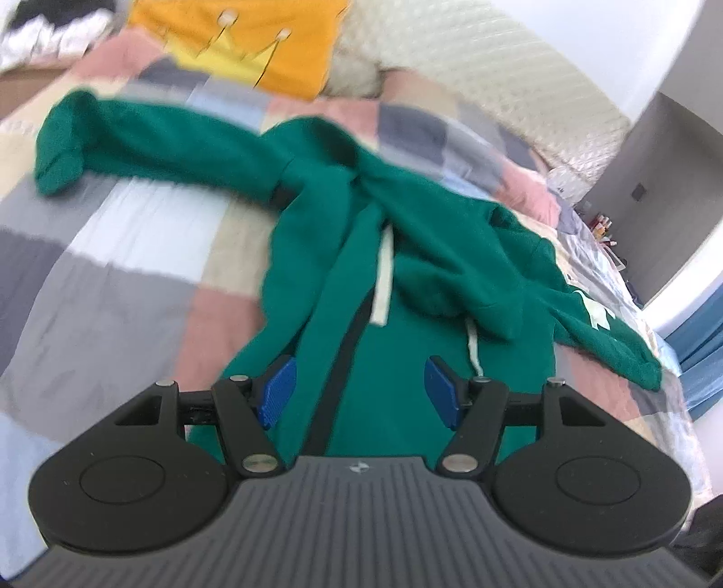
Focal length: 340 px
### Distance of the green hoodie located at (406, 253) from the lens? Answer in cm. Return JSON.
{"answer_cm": 38.9}

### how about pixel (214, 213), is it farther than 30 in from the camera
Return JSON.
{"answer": false}

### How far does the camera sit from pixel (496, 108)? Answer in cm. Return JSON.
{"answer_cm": 97.1}

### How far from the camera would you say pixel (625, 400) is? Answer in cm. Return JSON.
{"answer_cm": 49.9}

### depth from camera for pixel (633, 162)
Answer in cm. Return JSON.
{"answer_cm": 111.8}

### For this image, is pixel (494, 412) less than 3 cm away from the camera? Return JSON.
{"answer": false}

